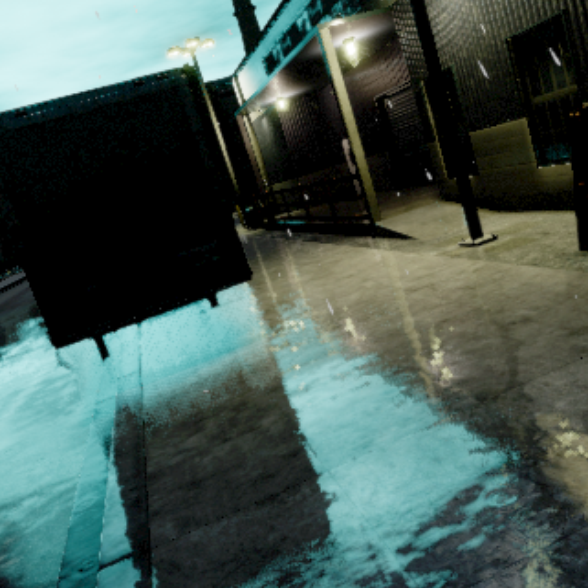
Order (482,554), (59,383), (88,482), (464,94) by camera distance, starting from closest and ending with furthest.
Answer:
1. (482,554)
2. (88,482)
3. (59,383)
4. (464,94)

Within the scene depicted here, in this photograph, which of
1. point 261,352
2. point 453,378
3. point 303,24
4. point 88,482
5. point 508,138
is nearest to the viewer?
point 453,378

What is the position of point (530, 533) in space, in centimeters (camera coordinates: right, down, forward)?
(115, 117, 289)

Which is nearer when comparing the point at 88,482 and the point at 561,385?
the point at 561,385

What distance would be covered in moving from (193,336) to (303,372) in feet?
12.2

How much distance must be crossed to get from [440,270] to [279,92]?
16.0 meters

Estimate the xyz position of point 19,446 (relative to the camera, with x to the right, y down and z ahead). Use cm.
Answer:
(-354, 195, 761)

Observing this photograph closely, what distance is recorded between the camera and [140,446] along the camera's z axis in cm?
551

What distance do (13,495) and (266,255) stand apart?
11.2 meters

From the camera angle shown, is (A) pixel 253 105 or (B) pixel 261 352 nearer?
(B) pixel 261 352

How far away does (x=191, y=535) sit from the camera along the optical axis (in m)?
3.81

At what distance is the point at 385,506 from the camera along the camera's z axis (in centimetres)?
347

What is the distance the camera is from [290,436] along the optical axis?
4.77 metres

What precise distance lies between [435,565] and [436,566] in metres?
0.02

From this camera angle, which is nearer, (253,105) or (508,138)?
(508,138)

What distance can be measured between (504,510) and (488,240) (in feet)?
26.3

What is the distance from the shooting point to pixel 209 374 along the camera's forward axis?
23.4 ft

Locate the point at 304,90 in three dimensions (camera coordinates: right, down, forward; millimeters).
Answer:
(459, -8557, 24382)

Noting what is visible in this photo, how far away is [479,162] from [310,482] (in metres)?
10.9

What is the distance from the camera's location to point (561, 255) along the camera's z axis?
326 inches

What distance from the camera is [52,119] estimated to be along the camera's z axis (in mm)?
6969

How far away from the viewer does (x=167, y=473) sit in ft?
15.8

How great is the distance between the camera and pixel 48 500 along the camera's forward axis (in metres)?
5.69
